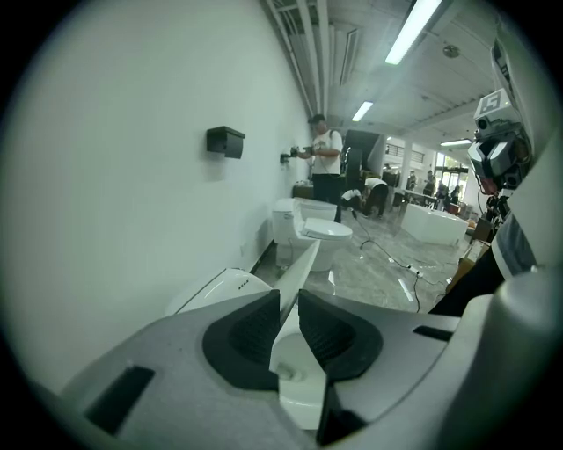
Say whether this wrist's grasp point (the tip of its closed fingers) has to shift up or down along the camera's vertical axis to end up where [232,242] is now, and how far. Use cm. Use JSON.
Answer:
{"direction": "down", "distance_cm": 5.4}

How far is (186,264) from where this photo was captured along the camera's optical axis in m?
0.483

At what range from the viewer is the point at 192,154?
434mm

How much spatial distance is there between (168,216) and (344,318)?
56.7cm

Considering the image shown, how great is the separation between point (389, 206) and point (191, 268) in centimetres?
513.4

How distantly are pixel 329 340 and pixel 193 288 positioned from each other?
15.05 inches

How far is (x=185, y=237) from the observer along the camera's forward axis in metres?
0.472

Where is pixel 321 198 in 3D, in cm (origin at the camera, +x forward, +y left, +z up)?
(209.4, -57.5, 44.9)

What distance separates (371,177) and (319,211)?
3.885 metres

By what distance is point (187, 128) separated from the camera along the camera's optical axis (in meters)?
0.376

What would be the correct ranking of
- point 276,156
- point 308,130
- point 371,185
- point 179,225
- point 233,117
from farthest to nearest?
1. point 308,130
2. point 371,185
3. point 276,156
4. point 233,117
5. point 179,225

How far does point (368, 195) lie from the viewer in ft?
9.912

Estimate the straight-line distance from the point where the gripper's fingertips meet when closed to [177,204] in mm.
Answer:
537

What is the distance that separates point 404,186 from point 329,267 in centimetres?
498.6

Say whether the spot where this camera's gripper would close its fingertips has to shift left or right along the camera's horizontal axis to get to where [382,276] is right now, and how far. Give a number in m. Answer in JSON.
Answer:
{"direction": "right", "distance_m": 1.002}

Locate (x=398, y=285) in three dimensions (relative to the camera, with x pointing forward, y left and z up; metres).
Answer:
(1.040, -1.129, -0.602)

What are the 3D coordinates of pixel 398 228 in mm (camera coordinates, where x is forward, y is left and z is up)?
(2455, -2524, -71)

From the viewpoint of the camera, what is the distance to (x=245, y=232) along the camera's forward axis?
98.5 cm

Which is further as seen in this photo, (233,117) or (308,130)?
(308,130)

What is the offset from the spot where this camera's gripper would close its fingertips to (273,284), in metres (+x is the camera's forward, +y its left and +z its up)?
(0.990, 0.121, -0.458)

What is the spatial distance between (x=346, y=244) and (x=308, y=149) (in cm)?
131.2

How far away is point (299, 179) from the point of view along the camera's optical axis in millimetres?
2833

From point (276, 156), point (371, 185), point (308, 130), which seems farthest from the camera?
point (308, 130)

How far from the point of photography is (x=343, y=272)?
1.246 meters

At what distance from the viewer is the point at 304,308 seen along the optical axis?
96 millimetres

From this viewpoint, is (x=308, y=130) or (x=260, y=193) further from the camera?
(x=308, y=130)

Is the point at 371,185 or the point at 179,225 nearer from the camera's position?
the point at 179,225
